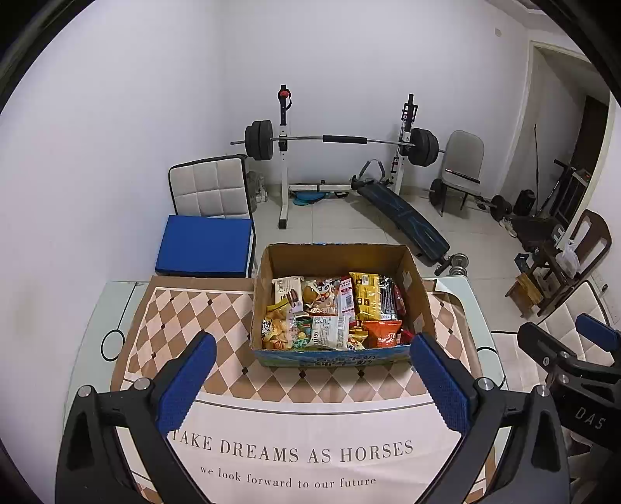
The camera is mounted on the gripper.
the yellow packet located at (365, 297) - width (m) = 0.05
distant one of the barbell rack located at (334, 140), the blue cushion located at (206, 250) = barbell rack
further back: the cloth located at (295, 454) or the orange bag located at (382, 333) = orange bag
